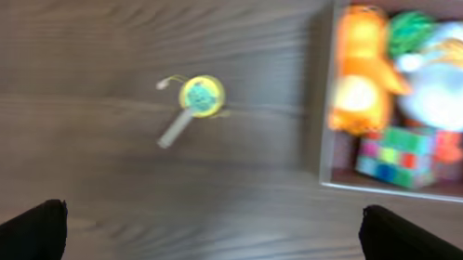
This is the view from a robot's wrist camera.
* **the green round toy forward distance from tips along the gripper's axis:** 26cm
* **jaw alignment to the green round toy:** 21cm right / 1cm up
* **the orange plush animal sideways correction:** 15cm right
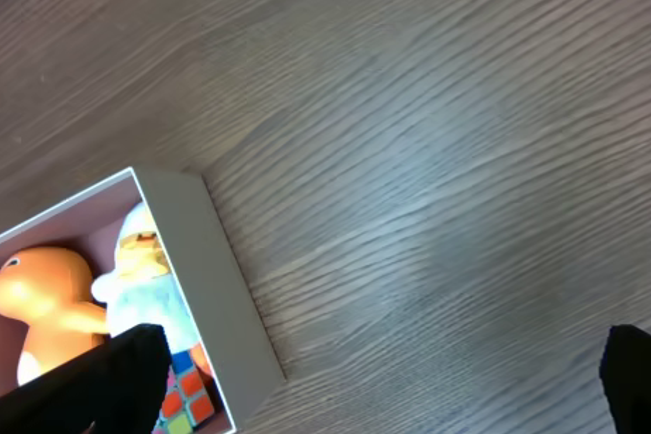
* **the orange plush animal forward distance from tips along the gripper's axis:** 22cm
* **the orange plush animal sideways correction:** 27cm left
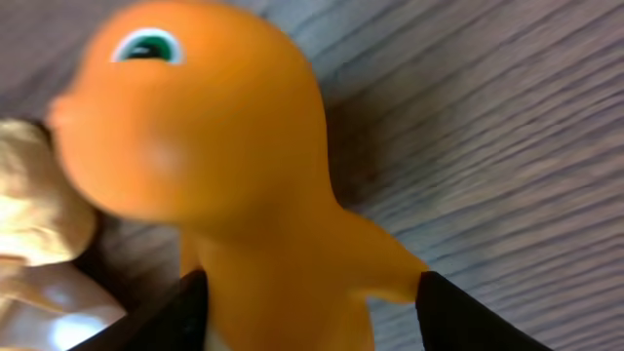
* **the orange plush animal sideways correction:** 2cm left
